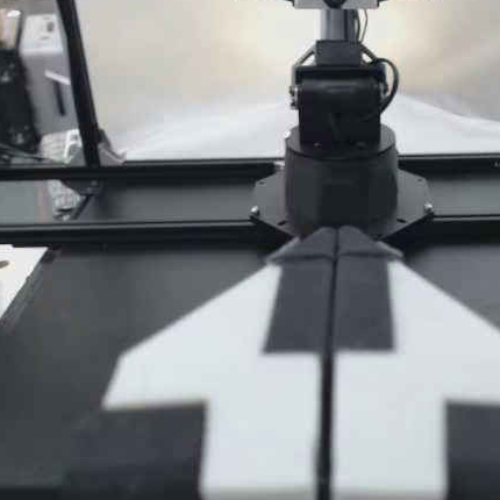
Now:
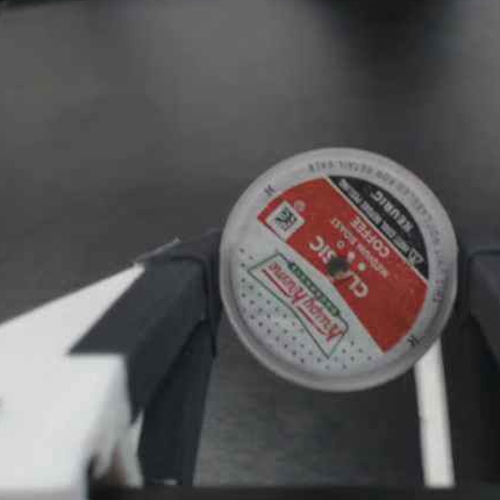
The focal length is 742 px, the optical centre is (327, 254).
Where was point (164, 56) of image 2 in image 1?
[181, 304]
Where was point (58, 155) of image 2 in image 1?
[99, 365]
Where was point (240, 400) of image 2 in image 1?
out of view
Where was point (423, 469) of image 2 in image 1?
out of view
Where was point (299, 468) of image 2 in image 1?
out of view
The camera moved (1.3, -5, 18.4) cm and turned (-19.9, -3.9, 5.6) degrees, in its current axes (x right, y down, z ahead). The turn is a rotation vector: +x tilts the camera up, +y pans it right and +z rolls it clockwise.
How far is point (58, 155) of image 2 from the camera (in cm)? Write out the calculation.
Same point in image 1: (99, 365)
Lens distortion: small
Without the rotation = (99, 365) rotated by (19.9, 3.9, -5.6) degrees = (152, 124)
Disparity in x = 152 - 58 = 94 px
Pixels from centre = 152 - 327 = -175 px
Depth = (focal length * move right - pixels from centre * move ahead) / disparity = (742 * 1.3 - (-175) * 18.4) / 94 = (964.6 - (-3220)) / 94 = 4184.6 / 94 = 44.5 cm
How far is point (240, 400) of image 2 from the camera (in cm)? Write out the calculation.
Same point in image 1: out of view, so can't triangulate
Depth by eye ~ 32.3 cm
